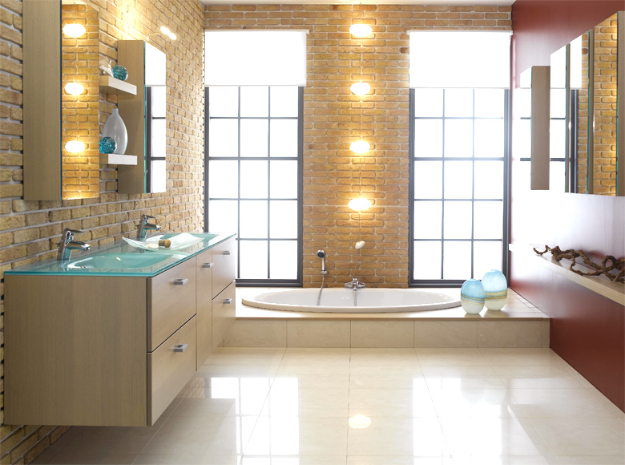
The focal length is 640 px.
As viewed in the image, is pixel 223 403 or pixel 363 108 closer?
pixel 223 403

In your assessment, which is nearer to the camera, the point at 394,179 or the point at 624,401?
the point at 624,401

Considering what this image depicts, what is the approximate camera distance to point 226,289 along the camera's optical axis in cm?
455

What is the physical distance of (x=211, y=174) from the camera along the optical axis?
660cm

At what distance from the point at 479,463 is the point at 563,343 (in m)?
2.14

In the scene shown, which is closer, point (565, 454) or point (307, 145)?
point (565, 454)

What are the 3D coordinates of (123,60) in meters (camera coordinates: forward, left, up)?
(3.94, 1.17, 1.06)

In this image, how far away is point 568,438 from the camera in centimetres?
333

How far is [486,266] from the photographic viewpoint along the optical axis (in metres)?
6.62

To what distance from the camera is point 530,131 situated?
494 centimetres

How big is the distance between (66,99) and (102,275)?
0.92 meters

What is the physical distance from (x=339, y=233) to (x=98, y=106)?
3.32 metres

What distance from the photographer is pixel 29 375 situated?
2.78 meters

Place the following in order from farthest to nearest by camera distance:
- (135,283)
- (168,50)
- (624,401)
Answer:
(168,50), (624,401), (135,283)

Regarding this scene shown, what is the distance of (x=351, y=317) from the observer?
5.22 meters

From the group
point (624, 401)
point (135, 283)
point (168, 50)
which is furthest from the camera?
point (168, 50)

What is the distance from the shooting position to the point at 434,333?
5.17 m

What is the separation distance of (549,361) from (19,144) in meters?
3.88

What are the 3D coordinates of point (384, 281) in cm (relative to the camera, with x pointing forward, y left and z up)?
(640, -72, -49)

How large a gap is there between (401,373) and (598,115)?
211 centimetres

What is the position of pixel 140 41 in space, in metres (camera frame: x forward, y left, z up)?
(3.93, 1.06, 1.18)

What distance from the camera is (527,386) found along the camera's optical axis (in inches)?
165

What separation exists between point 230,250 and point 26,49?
214 centimetres
